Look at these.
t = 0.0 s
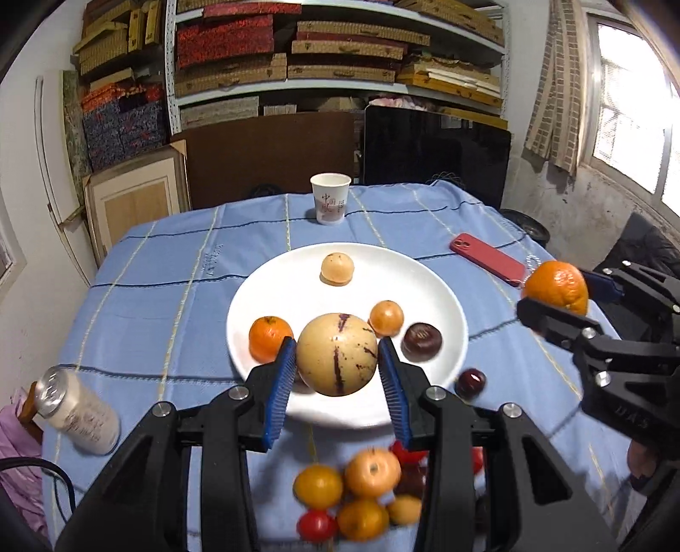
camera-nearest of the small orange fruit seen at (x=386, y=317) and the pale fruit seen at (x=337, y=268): The small orange fruit
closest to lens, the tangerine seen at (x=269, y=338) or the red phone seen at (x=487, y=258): The tangerine
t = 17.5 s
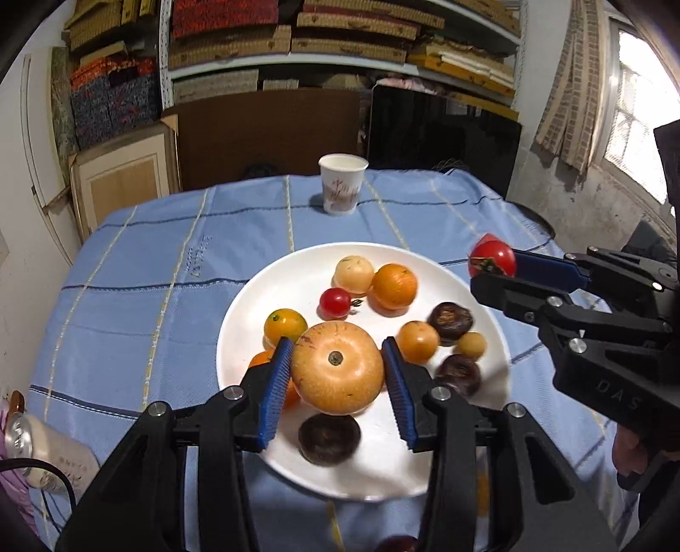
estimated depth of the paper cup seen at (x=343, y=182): 357 millimetres
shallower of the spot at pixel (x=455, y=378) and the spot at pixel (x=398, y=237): The spot at pixel (x=455, y=378)
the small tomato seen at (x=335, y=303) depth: 238 millimetres
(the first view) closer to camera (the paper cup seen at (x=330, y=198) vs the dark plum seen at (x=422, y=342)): The dark plum
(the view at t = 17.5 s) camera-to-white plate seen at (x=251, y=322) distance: 219 millimetres
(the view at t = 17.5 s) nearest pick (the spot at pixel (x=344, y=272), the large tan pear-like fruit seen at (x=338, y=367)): The large tan pear-like fruit seen at (x=338, y=367)
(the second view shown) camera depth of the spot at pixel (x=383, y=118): 977 millimetres
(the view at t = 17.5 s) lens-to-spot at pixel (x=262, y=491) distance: 140 millimetres
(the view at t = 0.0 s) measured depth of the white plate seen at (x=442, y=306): 290 millimetres
